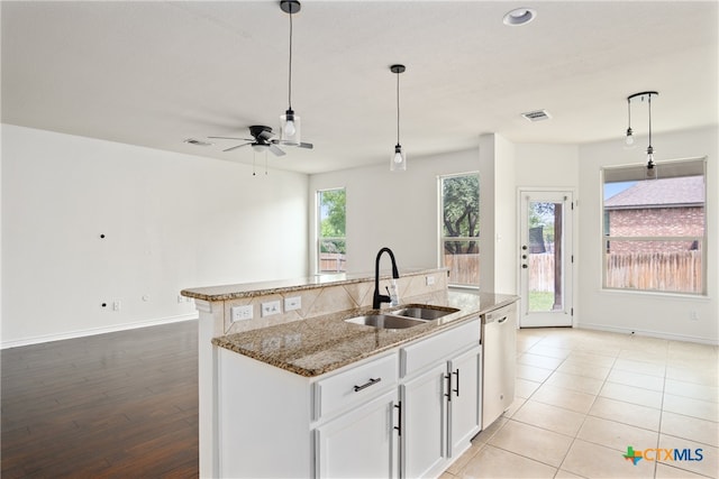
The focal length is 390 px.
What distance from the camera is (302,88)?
11.2 ft

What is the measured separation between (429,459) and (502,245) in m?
3.69

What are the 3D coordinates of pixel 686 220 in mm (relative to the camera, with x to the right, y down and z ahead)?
(4140, -241, 4871)

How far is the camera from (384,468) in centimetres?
169

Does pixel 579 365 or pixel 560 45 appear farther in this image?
pixel 579 365

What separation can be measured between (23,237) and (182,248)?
196cm

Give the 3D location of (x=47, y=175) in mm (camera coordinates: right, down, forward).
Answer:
(-3923, -806, 4848)

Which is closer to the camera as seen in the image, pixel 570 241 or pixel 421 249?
pixel 570 241

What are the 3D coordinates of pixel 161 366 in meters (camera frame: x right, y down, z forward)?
(-2.04, 1.31, 3.96)

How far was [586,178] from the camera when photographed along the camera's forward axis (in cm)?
550

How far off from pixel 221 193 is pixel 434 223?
12.1 feet

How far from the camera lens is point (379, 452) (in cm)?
166

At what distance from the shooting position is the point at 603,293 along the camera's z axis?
17.7ft

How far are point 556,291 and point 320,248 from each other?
455cm

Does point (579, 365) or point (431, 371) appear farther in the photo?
point (579, 365)

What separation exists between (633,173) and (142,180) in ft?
22.8

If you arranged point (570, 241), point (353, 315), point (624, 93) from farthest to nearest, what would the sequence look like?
point (570, 241) → point (624, 93) → point (353, 315)

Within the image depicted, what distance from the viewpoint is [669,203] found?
16.4 feet

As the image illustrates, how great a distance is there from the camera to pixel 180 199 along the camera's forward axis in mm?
6145

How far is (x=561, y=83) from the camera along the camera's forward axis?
3.31 metres

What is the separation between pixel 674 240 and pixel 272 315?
5.38m

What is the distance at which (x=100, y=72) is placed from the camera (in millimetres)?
3062

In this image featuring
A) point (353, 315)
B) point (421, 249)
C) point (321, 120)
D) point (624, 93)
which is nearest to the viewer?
point (353, 315)
